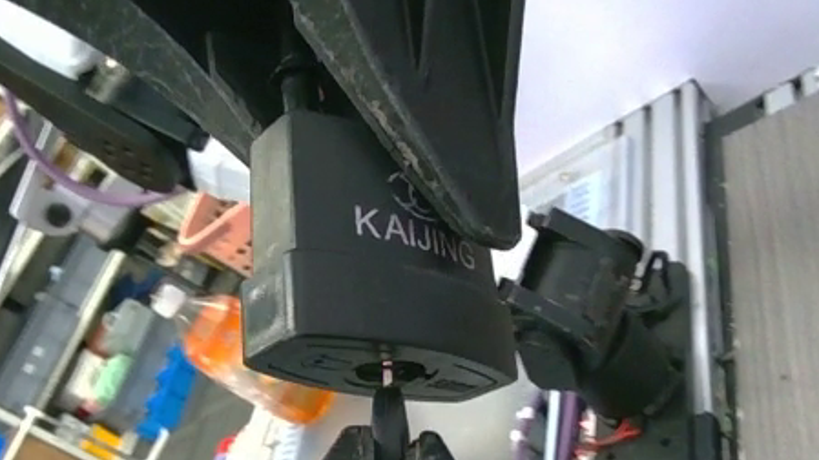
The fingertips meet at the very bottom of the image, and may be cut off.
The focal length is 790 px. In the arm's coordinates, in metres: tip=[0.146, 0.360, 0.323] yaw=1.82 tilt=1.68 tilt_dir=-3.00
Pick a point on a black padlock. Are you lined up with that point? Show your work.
Black padlock: pixel (367, 291)
Where the gripper would land if it went straight down: (388, 441)
Gap right in the picture ≈ 0.017 m, after correcting for the viewing angle (in raw pixels, the point is left of the landing spot)
Gap up in the picture ≈ 0.008 m
Picture right, in the arm's axes = (cos(yaw), sin(yaw)) = (cos(1.82), sin(1.82)) = (-0.247, 0.969)
Picture up, in the arm's axes = (-sin(yaw), cos(yaw)) = (-0.969, -0.247)
Move = gap right * picture right + gap up * picture up = 0.017 * (-0.247, 0.969) + 0.008 * (-0.969, -0.247) = (-0.012, 0.014) m
Target = tip + move = (0.146, 0.360) + (-0.012, 0.014) = (0.134, 0.374) m
Distance to move = sqrt((-0.012)^2 + 0.014^2) = 0.018 m
Lined up (within 0.02 m)? 0.018 < 0.02, so yes
